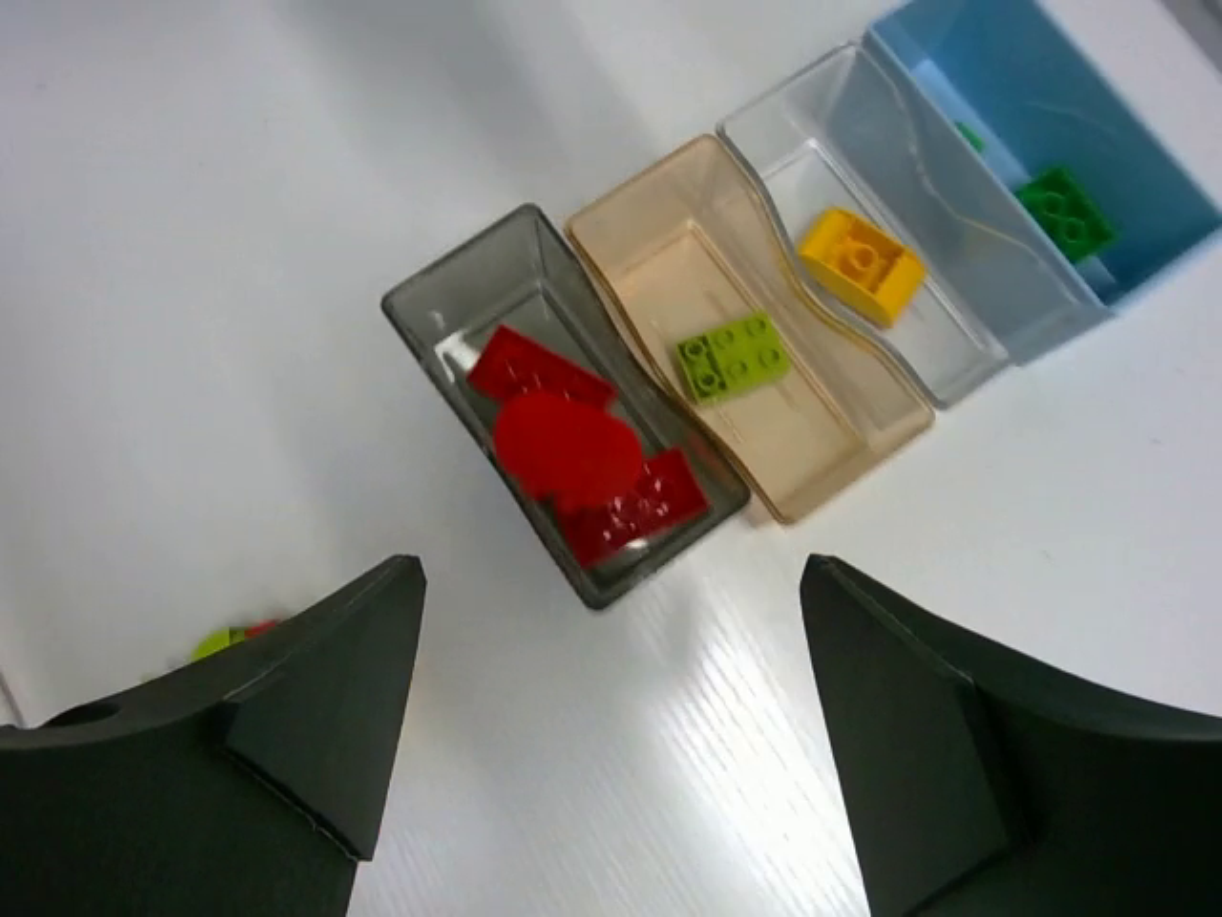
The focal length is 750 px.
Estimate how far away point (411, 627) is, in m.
0.14
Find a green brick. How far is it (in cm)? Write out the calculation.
Location: (736, 358)
Endpoints: (685, 376), (779, 342)
Apparent span = sqrt((779 - 685)^2 + (376 - 342)^2) = 100 px
Real span: about 4.7 cm
Distance = focal length * real span / apparent span = 750 * 4.7 / 100 = 35.2 cm
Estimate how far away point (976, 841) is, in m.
0.08
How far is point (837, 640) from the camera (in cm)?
12.8
